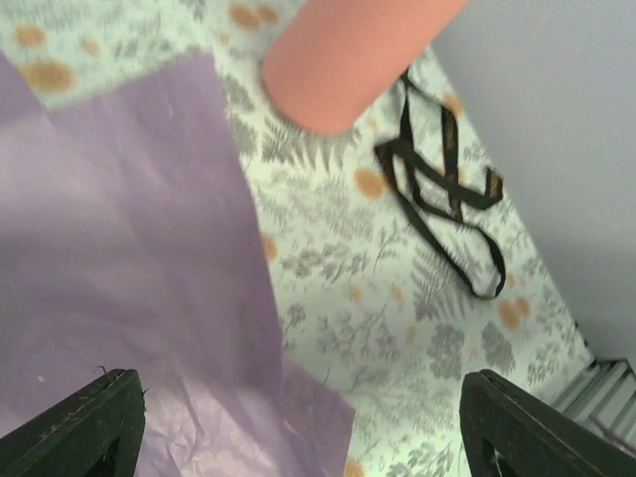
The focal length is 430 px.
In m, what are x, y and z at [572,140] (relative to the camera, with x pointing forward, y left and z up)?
(0.665, -0.384, 0.148)

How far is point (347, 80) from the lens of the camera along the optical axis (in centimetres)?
40.7

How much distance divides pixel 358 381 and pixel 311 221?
0.156 metres

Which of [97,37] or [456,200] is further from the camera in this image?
[456,200]

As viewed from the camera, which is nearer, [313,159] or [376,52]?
[376,52]

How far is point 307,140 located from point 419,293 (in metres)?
0.208

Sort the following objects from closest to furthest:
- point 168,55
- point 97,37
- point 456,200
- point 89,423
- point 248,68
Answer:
point 89,423, point 97,37, point 168,55, point 248,68, point 456,200

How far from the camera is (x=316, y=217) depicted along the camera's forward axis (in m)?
0.434

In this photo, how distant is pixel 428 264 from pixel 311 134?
201 millimetres

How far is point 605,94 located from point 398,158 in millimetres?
329

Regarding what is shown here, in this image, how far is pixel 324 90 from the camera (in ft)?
1.371

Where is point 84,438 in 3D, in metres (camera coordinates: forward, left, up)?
(0.070, 0.039, -0.034)

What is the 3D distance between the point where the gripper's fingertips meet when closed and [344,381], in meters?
0.297

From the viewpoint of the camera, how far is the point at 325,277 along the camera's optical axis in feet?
1.348

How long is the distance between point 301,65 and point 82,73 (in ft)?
0.636

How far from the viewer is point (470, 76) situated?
2.483ft

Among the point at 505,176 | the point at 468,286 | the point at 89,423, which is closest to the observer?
the point at 89,423

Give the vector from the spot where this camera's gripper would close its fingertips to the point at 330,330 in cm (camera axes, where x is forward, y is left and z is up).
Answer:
(29.5, -1.4, -4.9)

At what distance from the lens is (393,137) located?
564 mm

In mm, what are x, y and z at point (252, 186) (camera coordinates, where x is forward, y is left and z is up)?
(402, 62, 49)

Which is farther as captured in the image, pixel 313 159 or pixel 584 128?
pixel 584 128

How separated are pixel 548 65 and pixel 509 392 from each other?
0.728 meters

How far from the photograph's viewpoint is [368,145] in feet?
1.735

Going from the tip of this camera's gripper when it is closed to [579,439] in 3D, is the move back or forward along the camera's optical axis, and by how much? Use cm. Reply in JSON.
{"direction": "back", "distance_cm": 3.1}

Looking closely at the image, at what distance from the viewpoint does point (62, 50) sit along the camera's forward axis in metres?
0.342

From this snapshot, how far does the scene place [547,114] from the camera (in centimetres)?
68.2

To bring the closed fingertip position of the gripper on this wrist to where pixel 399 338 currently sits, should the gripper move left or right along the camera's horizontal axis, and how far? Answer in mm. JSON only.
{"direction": "right", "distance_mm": 85}
